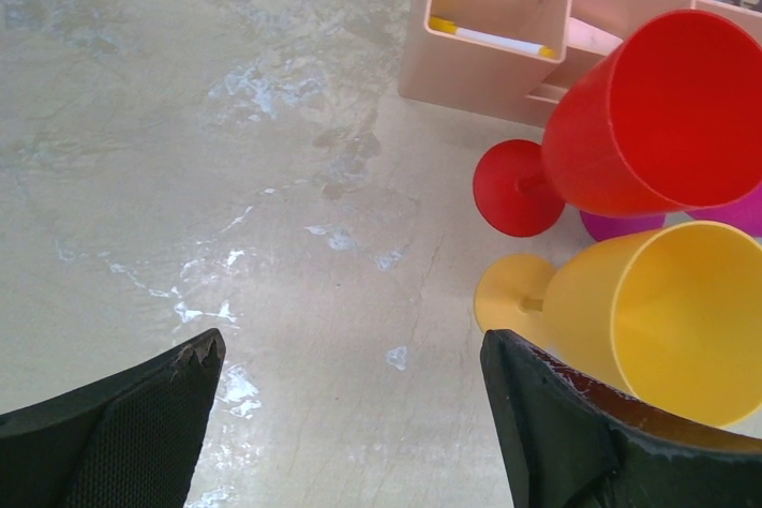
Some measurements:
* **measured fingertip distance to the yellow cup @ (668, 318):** 0.182 m
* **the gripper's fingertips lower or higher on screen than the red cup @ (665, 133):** lower
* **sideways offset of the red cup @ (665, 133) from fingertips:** right by 0.151 m
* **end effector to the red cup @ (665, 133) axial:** 0.125 m
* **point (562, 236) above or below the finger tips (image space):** above
